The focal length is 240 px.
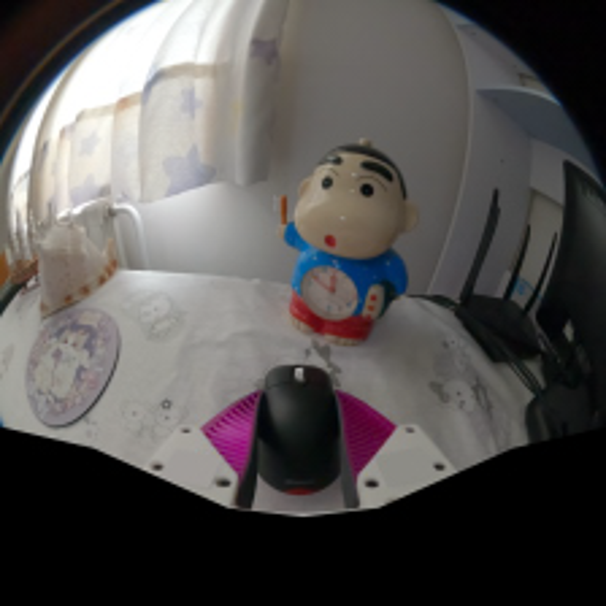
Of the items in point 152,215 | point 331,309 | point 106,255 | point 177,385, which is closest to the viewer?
point 177,385

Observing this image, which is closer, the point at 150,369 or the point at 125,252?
the point at 150,369

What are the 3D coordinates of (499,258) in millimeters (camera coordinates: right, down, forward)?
(559, -124, 488)

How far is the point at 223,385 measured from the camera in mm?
217

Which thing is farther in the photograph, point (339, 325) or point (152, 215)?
point (152, 215)

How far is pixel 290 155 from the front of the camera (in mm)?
464

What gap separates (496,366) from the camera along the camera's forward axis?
0.262 meters

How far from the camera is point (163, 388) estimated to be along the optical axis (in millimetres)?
200

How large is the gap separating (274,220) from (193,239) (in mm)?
246

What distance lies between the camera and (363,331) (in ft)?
0.898

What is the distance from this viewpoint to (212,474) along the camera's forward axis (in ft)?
0.209

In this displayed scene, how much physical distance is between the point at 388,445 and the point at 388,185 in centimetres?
19.2

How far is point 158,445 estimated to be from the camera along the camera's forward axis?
15.0cm

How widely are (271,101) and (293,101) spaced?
0.076 m

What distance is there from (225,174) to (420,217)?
47.6cm

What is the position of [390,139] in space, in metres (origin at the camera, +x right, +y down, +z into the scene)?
(0.196, -0.364, 0.408)

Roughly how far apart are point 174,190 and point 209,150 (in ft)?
0.426

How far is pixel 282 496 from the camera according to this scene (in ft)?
0.450

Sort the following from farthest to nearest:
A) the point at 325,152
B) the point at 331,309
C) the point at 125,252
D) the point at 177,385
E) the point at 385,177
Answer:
the point at 125,252, the point at 325,152, the point at 331,309, the point at 177,385, the point at 385,177

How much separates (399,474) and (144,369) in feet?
0.848

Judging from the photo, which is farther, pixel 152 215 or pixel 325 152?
pixel 152 215

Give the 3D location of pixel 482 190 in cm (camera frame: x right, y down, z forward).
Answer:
(44.2, -27.4, 40.0)

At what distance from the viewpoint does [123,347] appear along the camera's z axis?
22.7 centimetres
